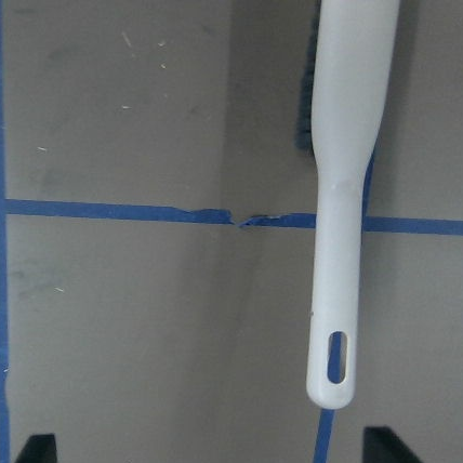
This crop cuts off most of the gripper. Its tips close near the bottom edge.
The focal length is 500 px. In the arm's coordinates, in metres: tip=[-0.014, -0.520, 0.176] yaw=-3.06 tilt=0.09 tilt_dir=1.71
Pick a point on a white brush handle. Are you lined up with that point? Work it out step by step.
White brush handle: at (357, 27)
Where the gripper would land: (186, 292)
Gap right in the picture ≈ 0.089 m
Gap up in the picture ≈ 0.153 m
Picture right, in the arm's axes = (cos(yaw), sin(yaw)) = (cos(-3.06), sin(-3.06)) = (-0.997, -0.082)
Picture up, in the arm's axes = (-sin(yaw), cos(yaw)) = (0.082, -0.997)
Move = gap right · picture right + gap up · picture up = 0.089 · (-0.997, -0.082) + 0.153 · (0.082, -0.997) = (-0.076, -0.160) m
Goal = tip + move = (-0.014, -0.520) + (-0.076, -0.160) = (-0.090, -0.680) m
Length of the move = √((-0.076)² + (-0.160)²) = 0.177 m
Lined up (within 0.02 m)? 0.177 ≥ 0.02, so no
